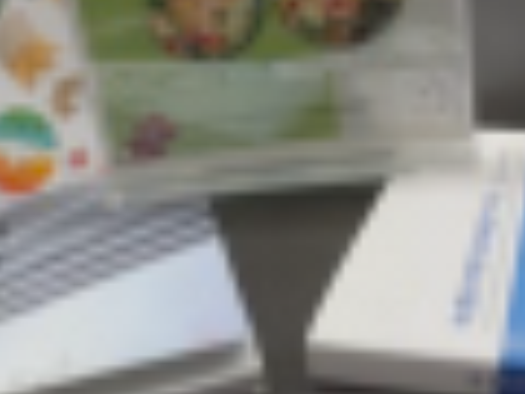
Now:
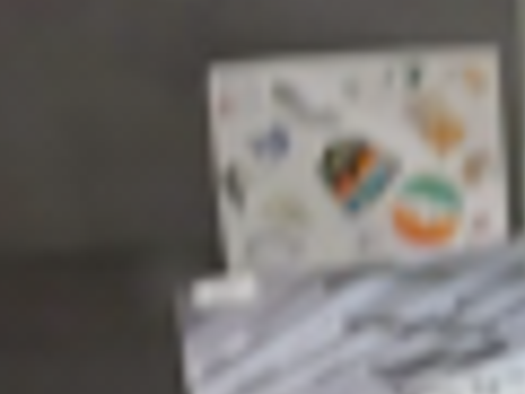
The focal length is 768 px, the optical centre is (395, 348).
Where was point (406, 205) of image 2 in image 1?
out of view
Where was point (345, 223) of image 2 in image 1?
out of view
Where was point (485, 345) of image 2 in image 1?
out of view
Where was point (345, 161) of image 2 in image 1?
out of view
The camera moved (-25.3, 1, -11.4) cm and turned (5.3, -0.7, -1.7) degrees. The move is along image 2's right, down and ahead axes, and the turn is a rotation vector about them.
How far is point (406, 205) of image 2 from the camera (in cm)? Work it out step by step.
Same point in image 1: out of view, so can't triangulate
Depth ≈ 55.4 cm
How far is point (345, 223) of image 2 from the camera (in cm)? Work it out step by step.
Same point in image 1: out of view, so can't triangulate
Depth ≈ 54.8 cm
